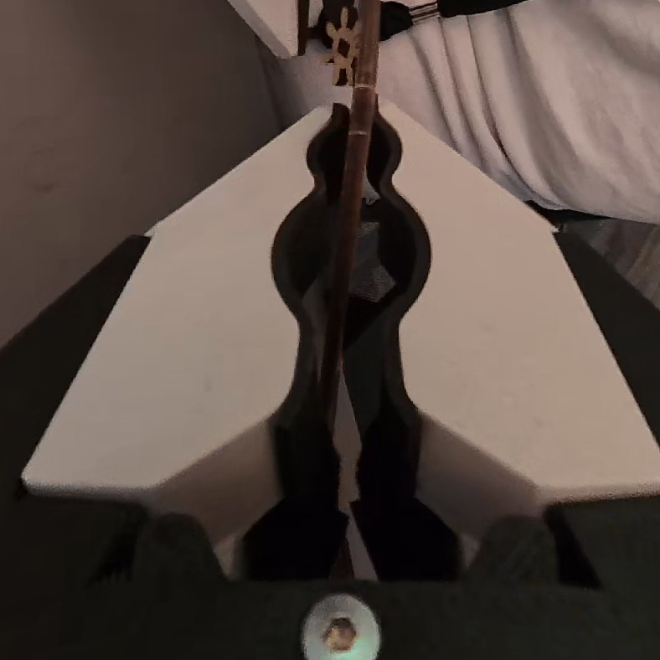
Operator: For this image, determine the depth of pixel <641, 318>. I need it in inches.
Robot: approximately 3.2 in
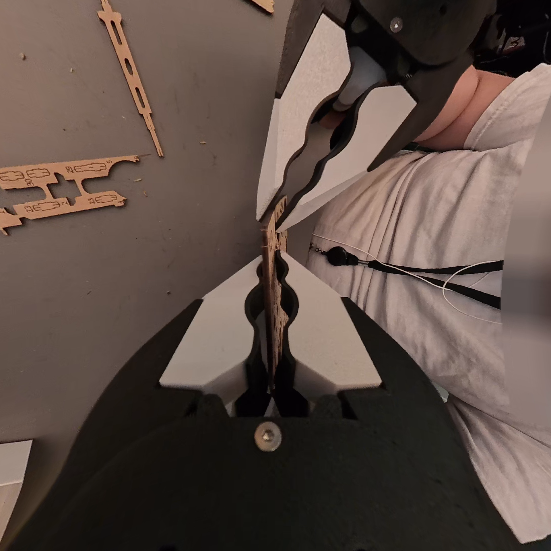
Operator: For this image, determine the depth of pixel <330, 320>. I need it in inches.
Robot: approximately 3.3 in
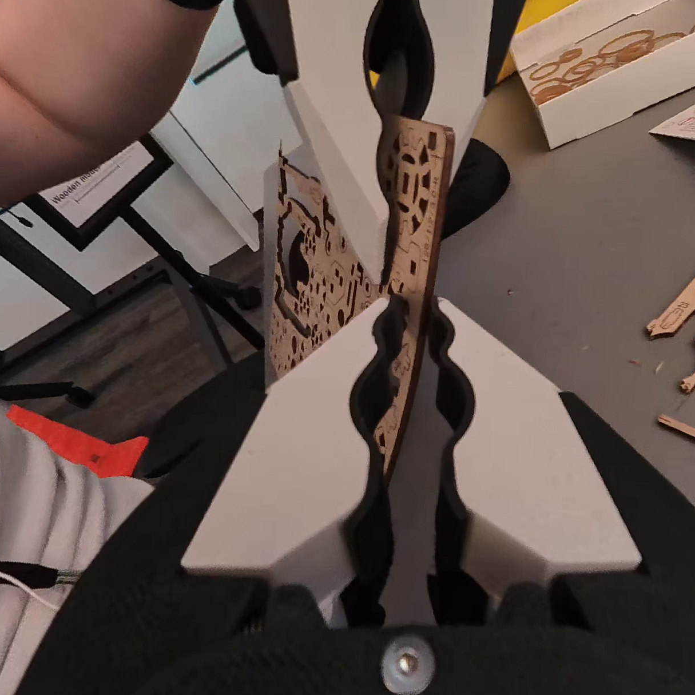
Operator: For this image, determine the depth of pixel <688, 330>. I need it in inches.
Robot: approximately 6.7 in
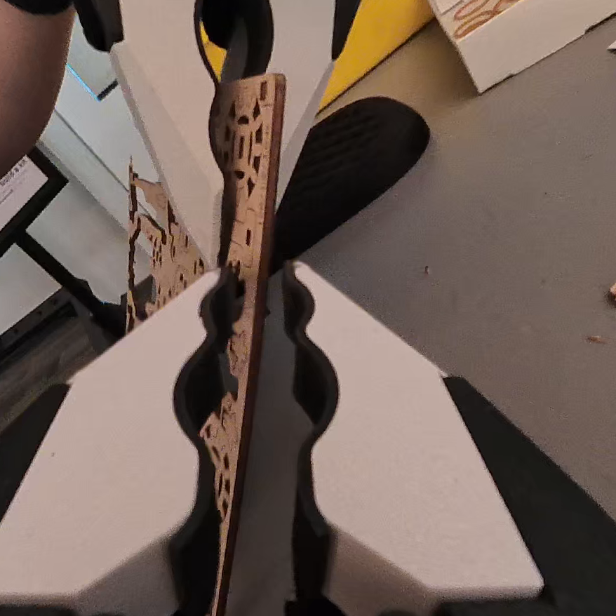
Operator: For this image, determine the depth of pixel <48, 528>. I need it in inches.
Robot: approximately 2.7 in
